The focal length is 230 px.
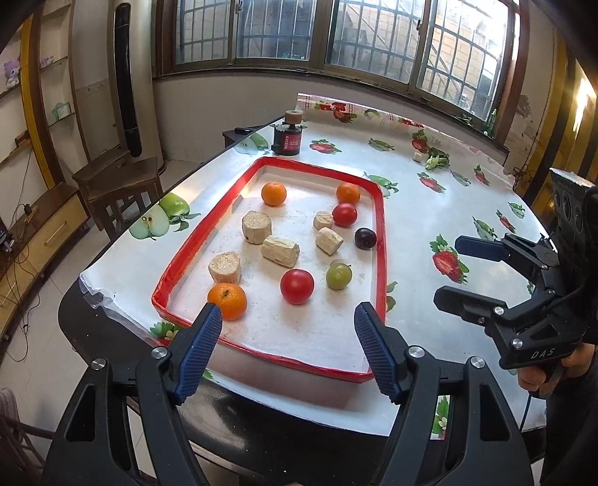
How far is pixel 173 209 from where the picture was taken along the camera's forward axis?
28.7cm

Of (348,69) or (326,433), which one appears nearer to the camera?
(326,433)

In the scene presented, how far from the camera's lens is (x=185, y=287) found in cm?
22.0

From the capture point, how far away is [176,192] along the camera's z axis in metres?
0.300

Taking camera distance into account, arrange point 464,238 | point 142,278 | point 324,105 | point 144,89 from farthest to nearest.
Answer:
point 144,89, point 324,105, point 142,278, point 464,238

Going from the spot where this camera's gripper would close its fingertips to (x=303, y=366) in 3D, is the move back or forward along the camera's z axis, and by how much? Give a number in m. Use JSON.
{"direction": "forward", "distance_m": 0.022}

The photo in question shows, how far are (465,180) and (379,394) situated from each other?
66.8 centimetres

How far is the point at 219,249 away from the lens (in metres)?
0.260

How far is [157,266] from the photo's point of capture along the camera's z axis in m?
0.231

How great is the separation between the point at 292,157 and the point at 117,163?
1257 millimetres

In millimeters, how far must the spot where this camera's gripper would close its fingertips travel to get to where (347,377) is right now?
89

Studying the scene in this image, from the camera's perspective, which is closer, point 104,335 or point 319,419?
point 319,419

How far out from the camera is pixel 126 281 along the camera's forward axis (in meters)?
0.209

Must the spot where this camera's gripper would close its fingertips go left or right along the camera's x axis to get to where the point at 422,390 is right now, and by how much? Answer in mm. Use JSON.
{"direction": "right", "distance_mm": 43}

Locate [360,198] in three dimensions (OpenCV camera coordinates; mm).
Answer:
(119, -76, 356)

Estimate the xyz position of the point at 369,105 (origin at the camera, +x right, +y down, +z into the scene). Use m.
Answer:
(0.507, -0.856, 1.161)

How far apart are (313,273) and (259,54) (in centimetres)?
180.4

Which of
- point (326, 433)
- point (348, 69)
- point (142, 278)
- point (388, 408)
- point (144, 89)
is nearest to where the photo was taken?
point (326, 433)

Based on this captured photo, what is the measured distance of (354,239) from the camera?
10.92 inches

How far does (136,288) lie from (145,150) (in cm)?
188.5

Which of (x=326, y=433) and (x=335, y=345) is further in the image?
(x=335, y=345)

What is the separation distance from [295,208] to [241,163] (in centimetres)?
15.6

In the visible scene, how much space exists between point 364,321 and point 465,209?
1.577ft

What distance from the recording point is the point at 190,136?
5.598ft

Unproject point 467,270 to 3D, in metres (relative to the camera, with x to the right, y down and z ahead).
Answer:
(0.276, 0.039, 0.273)

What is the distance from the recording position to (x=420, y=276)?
0.260m

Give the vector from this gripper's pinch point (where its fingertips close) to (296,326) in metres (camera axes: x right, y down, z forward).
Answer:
(0.009, 0.040, 0.074)
